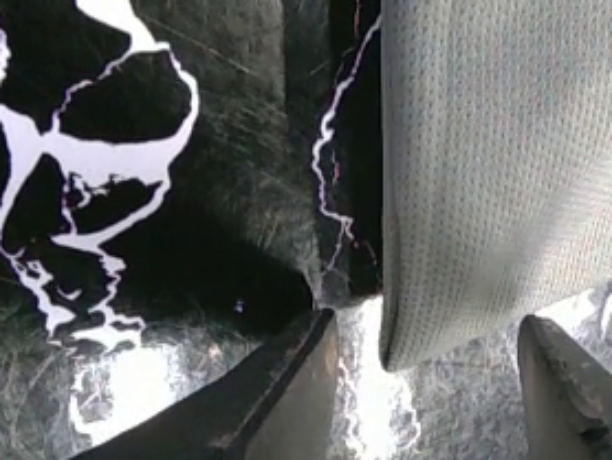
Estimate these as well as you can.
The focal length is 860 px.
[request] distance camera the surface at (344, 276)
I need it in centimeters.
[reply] Maybe 14.9 cm.
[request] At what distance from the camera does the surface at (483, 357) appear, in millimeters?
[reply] It's about 181 mm away.
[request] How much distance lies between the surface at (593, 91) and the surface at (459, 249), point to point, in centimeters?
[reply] Just about 3.2 cm.
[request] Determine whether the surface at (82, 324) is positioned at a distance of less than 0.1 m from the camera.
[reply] nope
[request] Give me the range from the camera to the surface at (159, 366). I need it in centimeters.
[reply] 14.1 cm, roughly.
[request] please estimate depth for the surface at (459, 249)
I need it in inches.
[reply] Depth: 5.3 in.
